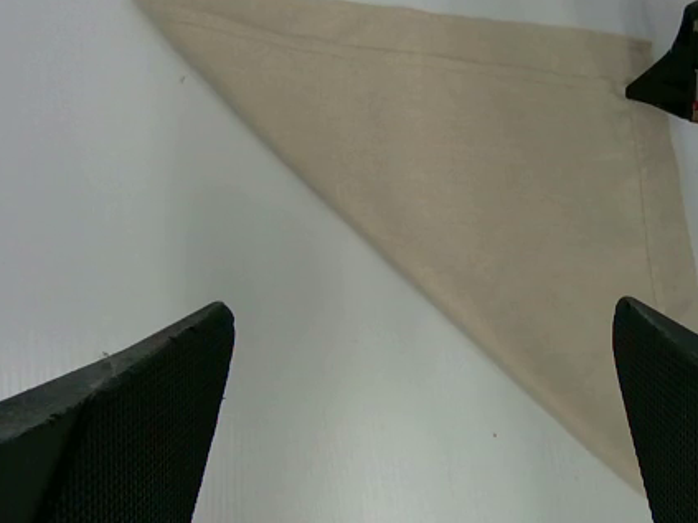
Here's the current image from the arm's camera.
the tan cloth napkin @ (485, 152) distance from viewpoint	55.9 centimeters
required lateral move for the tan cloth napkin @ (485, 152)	right
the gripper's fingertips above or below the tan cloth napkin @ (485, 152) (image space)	below
